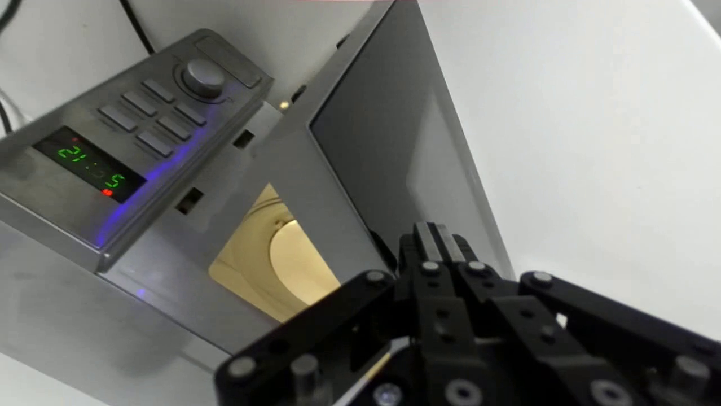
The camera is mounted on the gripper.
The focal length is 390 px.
Query: What distance separates the control panel near column 152, row 118 from the camera? [mm]
Result: It's roughly 269 millimeters from the lens.
Query: Which one is closer to the lens, pixel column 691, row 343 or pixel column 642, row 132, in this image?
Result: Pretty sure it's pixel column 691, row 343.
Query: What's the depth to pixel column 226, row 69? [mm]
Result: 345 millimeters from the camera.
Query: I'd like the distance from the camera to pixel column 677, row 162. [mm]
Result: Pixel column 677, row 162 sits about 359 millimeters away.
Query: From this vantage point, how far off is pixel column 508, row 221? [mm]
Result: Roughly 446 millimeters.
